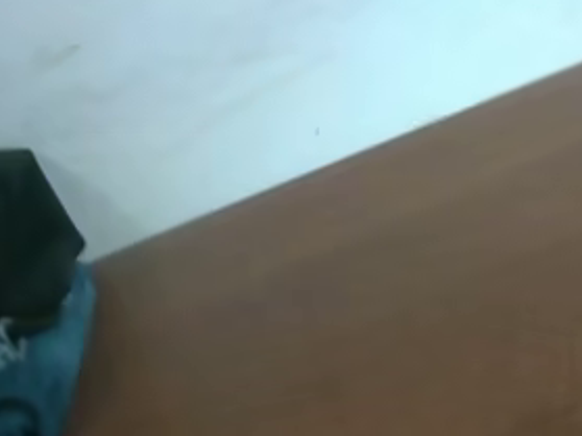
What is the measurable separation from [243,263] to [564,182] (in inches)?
9.59

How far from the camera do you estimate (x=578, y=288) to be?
362 millimetres

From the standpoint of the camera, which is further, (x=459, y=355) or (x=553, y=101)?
(x=553, y=101)

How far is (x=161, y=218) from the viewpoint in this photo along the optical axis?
63.9 cm

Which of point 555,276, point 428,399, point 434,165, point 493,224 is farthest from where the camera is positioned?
point 434,165

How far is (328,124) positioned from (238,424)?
13.58 inches

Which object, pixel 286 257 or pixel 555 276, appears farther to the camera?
pixel 286 257

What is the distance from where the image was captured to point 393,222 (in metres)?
0.501

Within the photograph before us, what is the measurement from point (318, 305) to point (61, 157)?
29.1 cm

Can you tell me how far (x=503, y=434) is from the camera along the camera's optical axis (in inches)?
11.52

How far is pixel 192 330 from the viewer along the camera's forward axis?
0.460 m

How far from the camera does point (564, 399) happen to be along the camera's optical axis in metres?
0.298

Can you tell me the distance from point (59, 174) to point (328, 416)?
37.0 centimetres

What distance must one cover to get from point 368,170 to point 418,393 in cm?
29.5

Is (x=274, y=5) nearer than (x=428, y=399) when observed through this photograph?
No

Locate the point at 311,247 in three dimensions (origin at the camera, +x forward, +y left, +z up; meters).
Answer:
(0.508, -0.016, -0.022)

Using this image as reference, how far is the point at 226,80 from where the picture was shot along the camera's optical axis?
0.603 meters

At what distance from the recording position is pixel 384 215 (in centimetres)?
51.3

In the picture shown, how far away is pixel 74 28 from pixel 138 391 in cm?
30.5

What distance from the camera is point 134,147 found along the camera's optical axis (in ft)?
2.004

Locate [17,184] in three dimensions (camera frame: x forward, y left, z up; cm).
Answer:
(55.1, 21.2, 2.5)

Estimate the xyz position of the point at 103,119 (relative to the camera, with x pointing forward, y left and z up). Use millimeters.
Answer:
(597, 157, 81)

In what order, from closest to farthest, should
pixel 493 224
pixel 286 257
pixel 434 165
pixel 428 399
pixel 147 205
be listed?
pixel 428 399, pixel 493 224, pixel 286 257, pixel 434 165, pixel 147 205
